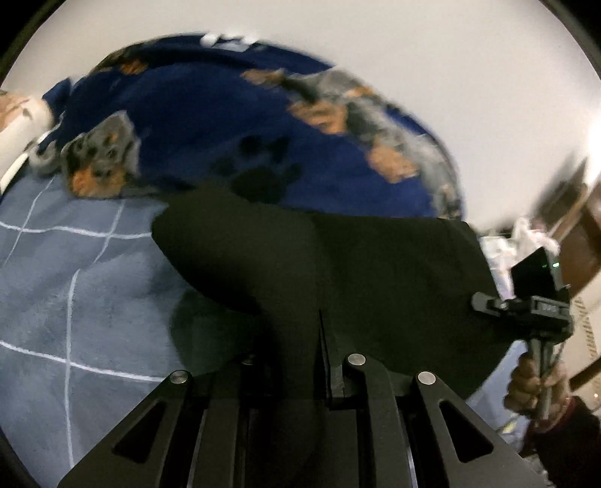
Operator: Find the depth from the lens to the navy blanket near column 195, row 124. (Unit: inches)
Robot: It's roughly 7 in from the lens.
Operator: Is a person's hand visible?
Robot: Yes, a hand is visible on the right.
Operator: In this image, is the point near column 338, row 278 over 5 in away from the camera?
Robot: yes
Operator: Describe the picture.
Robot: A wrist or gripper camera looks past its black jaws at a dark cloth held up over a bed, while a hand holds another black device on the right.
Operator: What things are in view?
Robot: In view are a dark cloth, a patterned navy blanket, a blue sheet with white lines, black gripper jaws, and a hand holding a black device.
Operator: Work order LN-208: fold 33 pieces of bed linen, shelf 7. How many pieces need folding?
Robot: The work order calls for folding 33 pieces.
